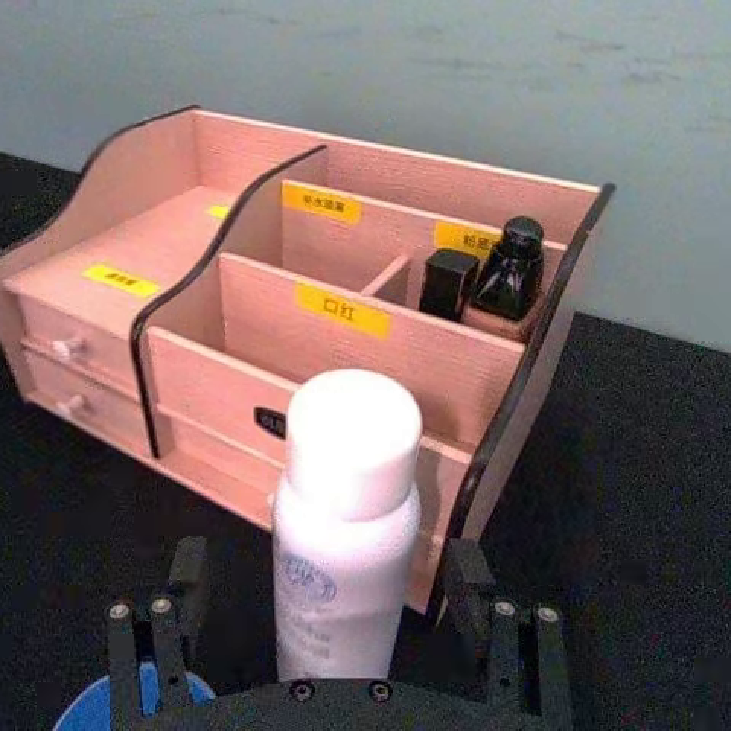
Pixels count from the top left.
(1) Please tell me the depth of the small dark bottle near <509, 280> as seen from the camera. Use a full sentence.
Solution: From the lens, the small dark bottle near <509, 280> is about 25.5 cm away.
(2) The small dark bottle near <509, 280> width? Use a full sentence.
Solution: The width of the small dark bottle near <509, 280> is 2.2 cm.
(3) So how long's the small dark bottle near <509, 280>? Use a full sentence.
Solution: Tip to tip, the small dark bottle near <509, 280> measures about 4.2 cm.
